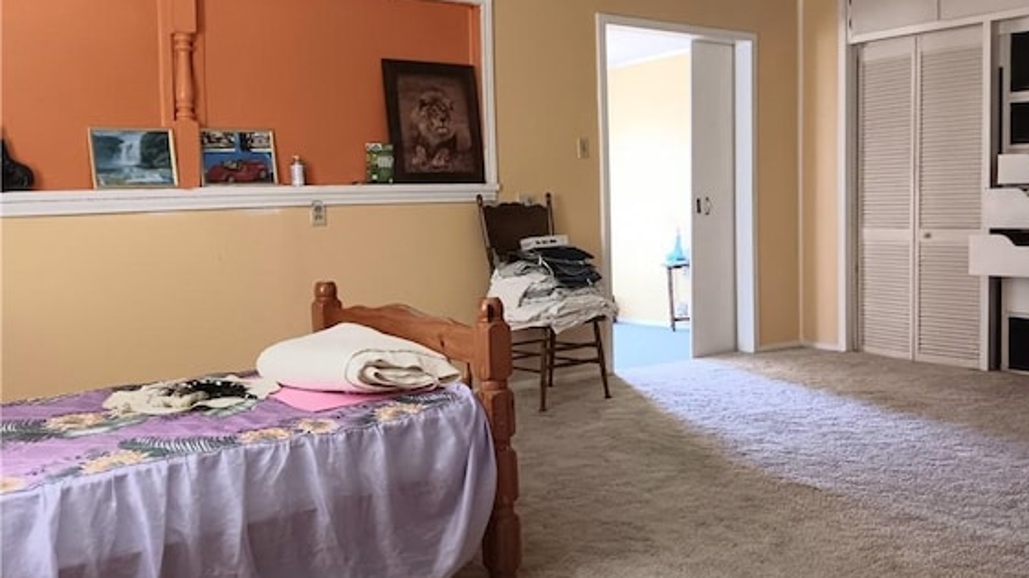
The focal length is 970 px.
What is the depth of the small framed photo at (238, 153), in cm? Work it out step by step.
Endpoints: (200, 157), (276, 157)
Physical size ≈ 32.2 cm
Size in pixels = 276 − 200 = 76 px
Distance = focal length × physical size ÷ size in pixels = 970 × 32.2 ÷ 76 = 411.0 cm
